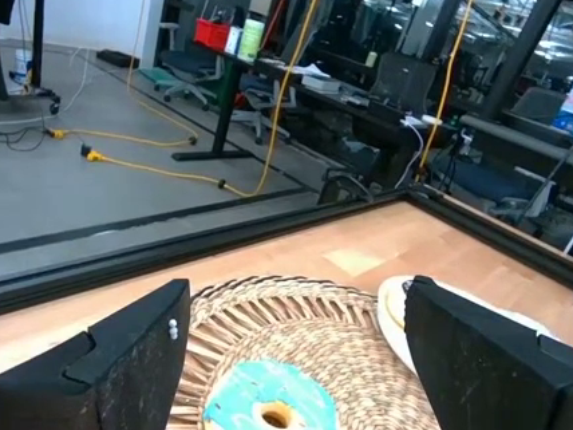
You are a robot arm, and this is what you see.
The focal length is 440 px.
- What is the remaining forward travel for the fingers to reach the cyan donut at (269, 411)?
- 102 mm
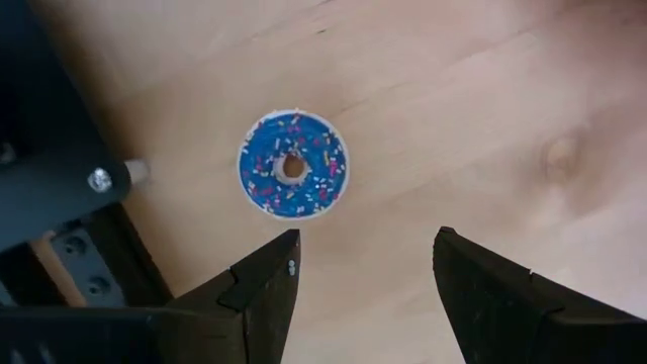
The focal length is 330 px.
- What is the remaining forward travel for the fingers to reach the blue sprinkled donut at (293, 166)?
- 35 mm
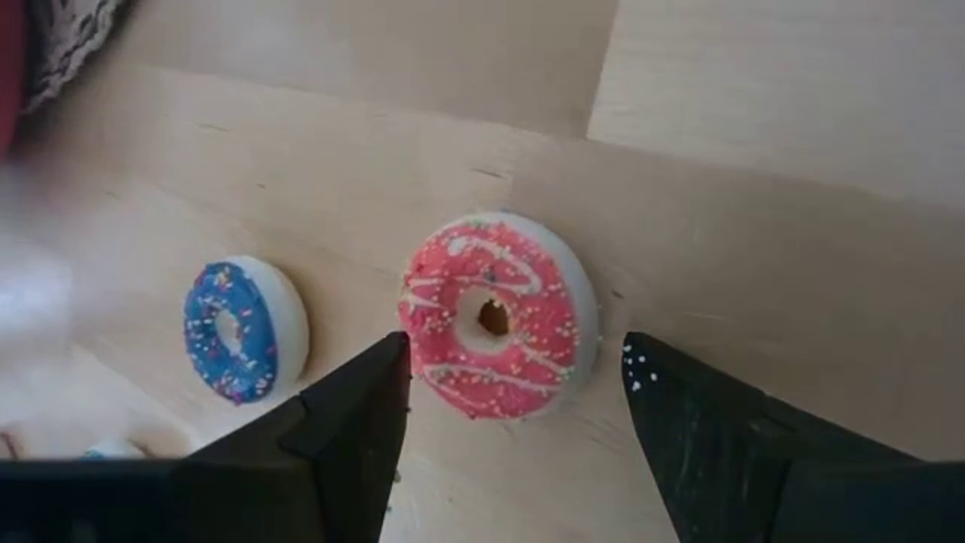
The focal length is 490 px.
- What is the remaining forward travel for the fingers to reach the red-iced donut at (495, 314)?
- 9 mm
